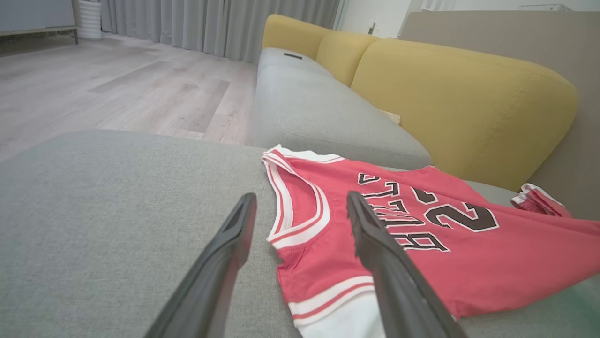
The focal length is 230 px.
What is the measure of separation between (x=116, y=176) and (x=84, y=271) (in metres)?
0.130

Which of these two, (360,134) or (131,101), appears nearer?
(360,134)

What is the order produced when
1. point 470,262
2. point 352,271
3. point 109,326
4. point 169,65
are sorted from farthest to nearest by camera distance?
1. point 169,65
2. point 470,262
3. point 352,271
4. point 109,326

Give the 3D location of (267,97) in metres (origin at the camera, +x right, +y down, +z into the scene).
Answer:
(-0.126, -0.317, 0.886)

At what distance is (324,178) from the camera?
356mm

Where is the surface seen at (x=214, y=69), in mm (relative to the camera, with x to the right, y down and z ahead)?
(-935, -1212, 2491)

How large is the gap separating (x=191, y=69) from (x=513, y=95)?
2489 mm

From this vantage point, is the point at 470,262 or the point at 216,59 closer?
the point at 470,262

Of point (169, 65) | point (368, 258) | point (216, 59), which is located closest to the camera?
point (368, 258)

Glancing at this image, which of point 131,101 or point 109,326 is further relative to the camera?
point 131,101

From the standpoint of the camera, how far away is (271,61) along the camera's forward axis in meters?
1.588

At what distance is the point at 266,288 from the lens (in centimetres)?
19.1

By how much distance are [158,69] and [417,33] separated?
6.856 ft

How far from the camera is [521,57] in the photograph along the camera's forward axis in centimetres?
84.6

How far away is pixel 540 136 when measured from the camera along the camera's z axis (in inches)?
25.75

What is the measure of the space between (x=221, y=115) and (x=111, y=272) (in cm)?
140.2

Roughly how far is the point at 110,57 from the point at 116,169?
8.181 feet

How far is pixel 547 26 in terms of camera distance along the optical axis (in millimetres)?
761

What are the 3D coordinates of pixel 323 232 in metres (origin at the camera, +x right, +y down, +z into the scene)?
(0.025, 0.056, 0.245)

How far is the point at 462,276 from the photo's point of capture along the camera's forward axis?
0.235 m

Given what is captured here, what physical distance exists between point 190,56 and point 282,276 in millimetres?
3297

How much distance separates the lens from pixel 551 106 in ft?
1.989

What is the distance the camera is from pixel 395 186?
1.121 feet
